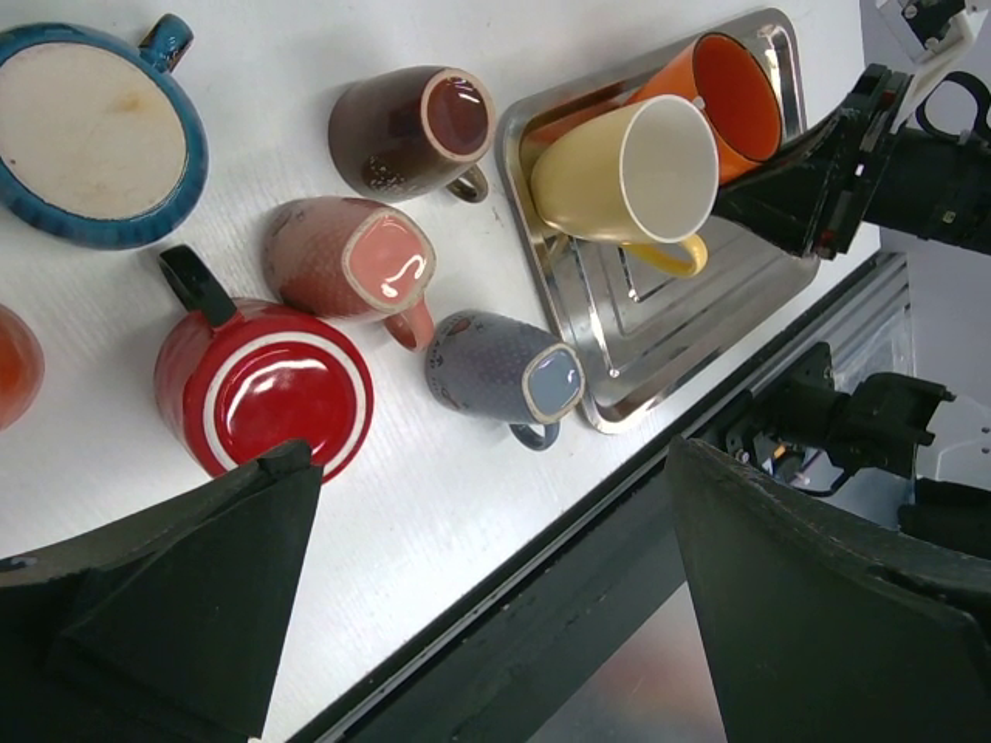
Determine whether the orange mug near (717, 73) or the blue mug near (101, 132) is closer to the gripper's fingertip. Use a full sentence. Among the orange mug near (717, 73) and the blue mug near (101, 132), the end effector's fingertips are closer to the blue mug.
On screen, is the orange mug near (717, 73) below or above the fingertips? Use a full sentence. In the frame, the orange mug near (717, 73) is above the fingertips.
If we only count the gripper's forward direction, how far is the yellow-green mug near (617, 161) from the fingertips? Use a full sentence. Projected onto the approach axis, the distance from the fingertips to the yellow-green mug near (617, 161) comes to 21.7 cm.
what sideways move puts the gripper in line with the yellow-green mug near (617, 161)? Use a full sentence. To be in line with the yellow-green mug near (617, 161), the fingertips should slide 6.5 cm to the right.
